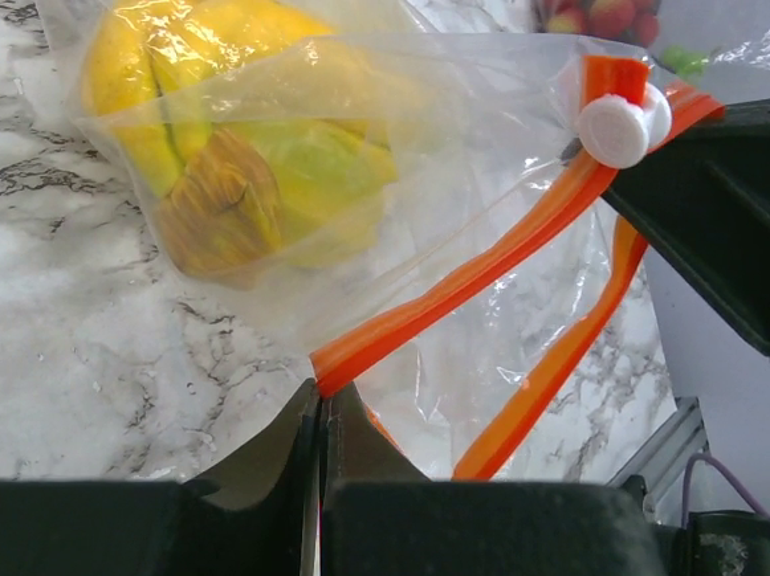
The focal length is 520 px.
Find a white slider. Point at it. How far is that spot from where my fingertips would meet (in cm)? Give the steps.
Where the fingertips would meet: at (325, 389), depth ~ 14.9 cm
White slider: at (618, 131), depth ~ 12.1 cm
Ahead = object depth - fingertip depth = 12.1 - 14.9 = -2.8 cm
Right of the fingertips ~ 7.0 cm
Down from the fingertips ~ -6.4 cm
Total distance = sqrt(ahead**2 + right**2 + down**2) = sqrt((-2.8)**2 + 7.0**2 + (-6.4)**2) = 9.9 cm
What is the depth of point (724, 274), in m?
0.147
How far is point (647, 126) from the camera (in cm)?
11.9
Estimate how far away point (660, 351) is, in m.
0.622
